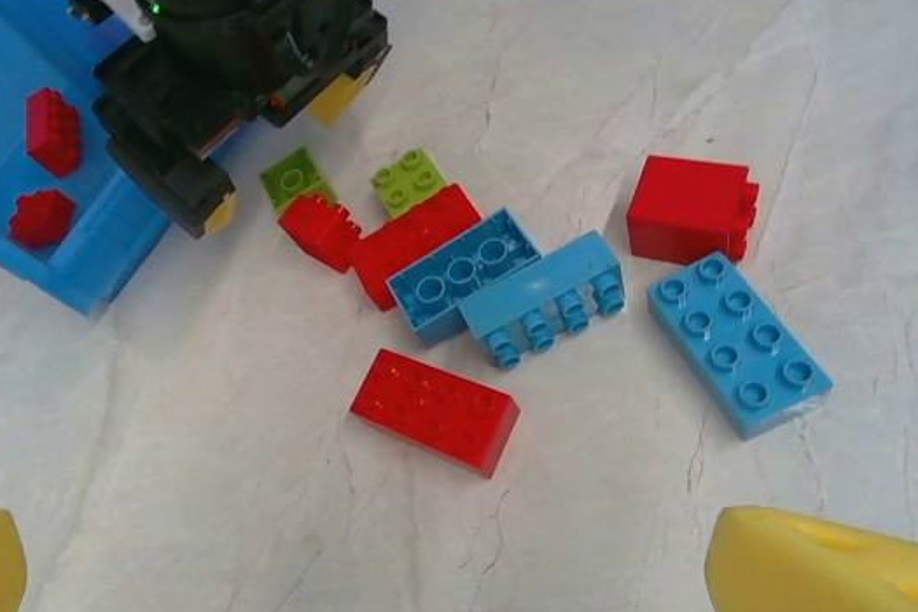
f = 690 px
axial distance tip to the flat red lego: 162 millimetres
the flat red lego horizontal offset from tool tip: Right 31 millimetres
